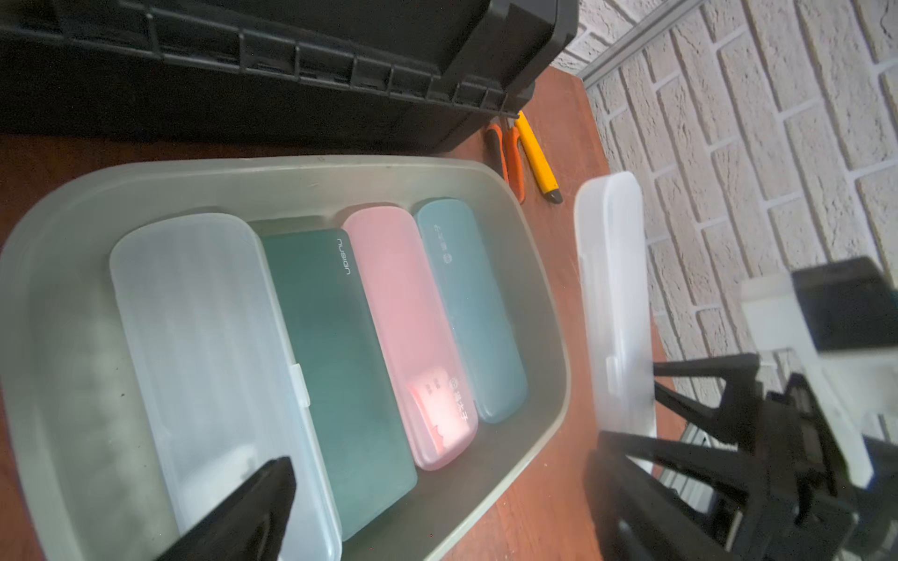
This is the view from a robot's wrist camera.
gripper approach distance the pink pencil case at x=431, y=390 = 15 cm
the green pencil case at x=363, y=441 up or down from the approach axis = down
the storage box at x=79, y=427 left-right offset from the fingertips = left: 15 cm
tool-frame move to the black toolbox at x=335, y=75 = left: 6 cm, up: 11 cm, forward: 16 cm
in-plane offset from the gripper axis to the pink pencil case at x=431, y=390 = left: 1 cm, down: 11 cm
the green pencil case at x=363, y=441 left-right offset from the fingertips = left: 6 cm
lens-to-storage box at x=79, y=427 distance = 13 cm
